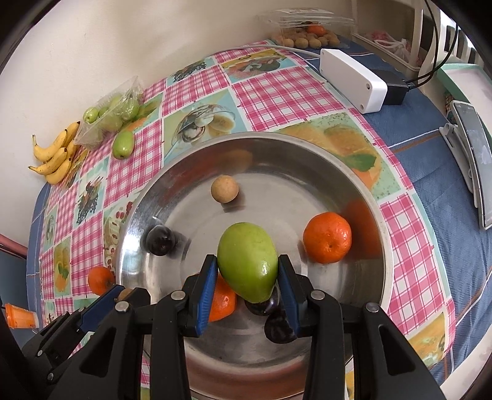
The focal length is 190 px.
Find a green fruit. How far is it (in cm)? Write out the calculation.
Position in the image: (246, 253)
Edges: (218, 266), (277, 259)
Size in pixels = sqrt((277 - 218)^2 + (266 - 259)^2) = 59 px
Physical size: about 3.6 cm
Depth = focal length * physical size / size in pixels = 190 * 3.6 / 59 = 11.6 cm
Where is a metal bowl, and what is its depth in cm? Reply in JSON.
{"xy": [289, 181], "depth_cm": 16.4}
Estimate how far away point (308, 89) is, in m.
0.21
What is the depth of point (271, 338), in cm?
11.2
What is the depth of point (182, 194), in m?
0.19
